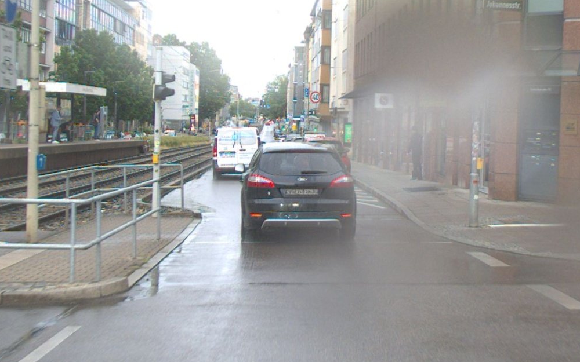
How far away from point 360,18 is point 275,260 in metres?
44.9

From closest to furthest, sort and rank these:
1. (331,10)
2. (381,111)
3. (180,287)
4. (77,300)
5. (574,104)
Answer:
(77,300), (180,287), (574,104), (381,111), (331,10)

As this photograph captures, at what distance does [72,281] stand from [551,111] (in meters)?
13.7

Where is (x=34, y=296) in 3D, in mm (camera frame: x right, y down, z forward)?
(-2403, 1037, 9048)

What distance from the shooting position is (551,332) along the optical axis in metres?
7.58

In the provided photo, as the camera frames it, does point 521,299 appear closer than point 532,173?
Yes

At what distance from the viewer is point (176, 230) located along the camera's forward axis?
15.9m

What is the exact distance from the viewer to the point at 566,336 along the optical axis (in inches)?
292

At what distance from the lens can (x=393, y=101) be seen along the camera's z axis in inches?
1531

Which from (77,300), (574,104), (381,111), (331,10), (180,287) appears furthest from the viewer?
(331,10)

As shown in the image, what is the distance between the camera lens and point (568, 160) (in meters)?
19.9

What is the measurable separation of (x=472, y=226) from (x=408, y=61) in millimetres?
20093

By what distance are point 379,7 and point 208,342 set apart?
131 feet

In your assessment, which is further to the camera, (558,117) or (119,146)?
(119,146)

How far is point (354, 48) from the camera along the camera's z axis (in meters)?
61.9

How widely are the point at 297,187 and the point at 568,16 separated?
30.4 feet

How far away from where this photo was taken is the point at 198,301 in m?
9.23

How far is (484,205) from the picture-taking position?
19.5m

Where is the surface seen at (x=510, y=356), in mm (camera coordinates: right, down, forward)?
(1592, 1210, 6738)

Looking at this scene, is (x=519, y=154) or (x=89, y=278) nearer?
(x=89, y=278)

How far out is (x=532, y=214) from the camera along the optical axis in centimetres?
1777

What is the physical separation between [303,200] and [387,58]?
2922 cm

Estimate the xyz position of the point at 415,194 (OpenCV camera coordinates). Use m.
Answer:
(3.03, 0.32, 22.44)
